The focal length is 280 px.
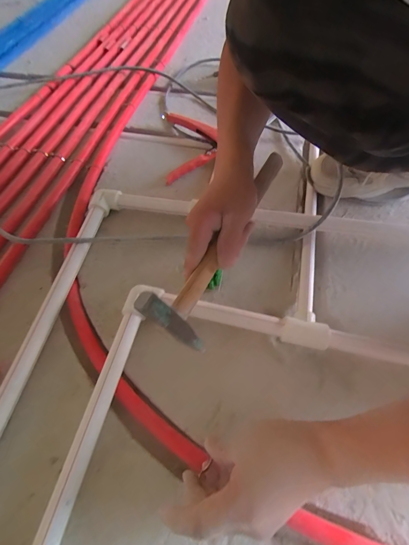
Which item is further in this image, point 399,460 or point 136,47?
point 136,47

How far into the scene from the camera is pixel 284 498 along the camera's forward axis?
0.762 feet

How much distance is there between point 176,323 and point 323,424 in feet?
0.564

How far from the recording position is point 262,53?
0.742 feet

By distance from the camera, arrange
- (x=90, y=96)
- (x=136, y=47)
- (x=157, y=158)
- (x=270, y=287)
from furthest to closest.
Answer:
(x=136, y=47)
(x=90, y=96)
(x=157, y=158)
(x=270, y=287)

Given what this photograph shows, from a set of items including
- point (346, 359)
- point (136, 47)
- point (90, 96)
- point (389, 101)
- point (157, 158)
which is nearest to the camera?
point (389, 101)

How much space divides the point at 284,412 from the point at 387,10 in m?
0.392

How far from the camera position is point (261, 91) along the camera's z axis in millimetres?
266

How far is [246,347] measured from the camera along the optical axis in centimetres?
40.0

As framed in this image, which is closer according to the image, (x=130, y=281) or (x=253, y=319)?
(x=253, y=319)

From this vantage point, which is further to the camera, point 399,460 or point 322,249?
point 322,249

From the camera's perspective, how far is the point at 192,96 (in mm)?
723

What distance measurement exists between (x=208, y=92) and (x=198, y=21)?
457 millimetres

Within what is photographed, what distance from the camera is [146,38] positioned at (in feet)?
2.895

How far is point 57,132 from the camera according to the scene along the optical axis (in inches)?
25.65

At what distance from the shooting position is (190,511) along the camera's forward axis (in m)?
0.236

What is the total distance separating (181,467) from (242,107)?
44.6 centimetres

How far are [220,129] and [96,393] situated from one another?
0.376 metres

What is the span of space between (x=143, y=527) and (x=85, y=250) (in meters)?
0.373

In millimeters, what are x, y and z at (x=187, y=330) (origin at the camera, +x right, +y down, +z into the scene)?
(-19, 64, 305)

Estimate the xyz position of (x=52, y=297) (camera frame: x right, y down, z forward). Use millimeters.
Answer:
(-223, 36, 408)

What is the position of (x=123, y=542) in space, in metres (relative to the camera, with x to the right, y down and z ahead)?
(-0.086, 0.283, 0.294)

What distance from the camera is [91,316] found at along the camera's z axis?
42.1 cm
